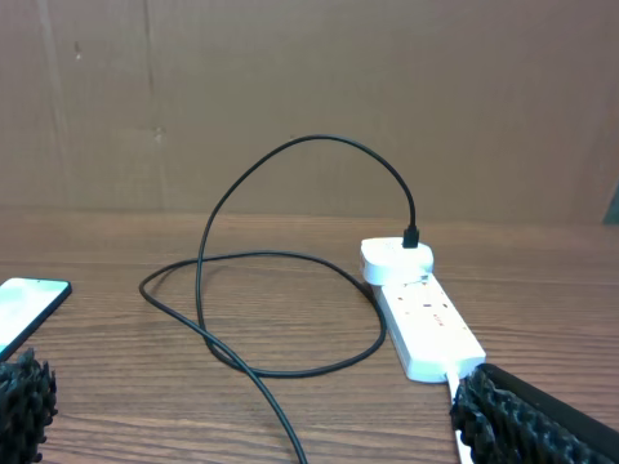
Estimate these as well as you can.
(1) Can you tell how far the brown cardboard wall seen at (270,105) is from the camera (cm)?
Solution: 57.3 cm
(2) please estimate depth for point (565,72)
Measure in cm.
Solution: 57.7 cm
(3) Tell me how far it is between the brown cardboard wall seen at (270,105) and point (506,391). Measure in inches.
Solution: 21.1 in
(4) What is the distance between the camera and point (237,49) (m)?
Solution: 0.541 m
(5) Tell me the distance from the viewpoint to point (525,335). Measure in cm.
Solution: 41.4 cm
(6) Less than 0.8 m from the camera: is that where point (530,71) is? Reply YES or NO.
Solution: YES
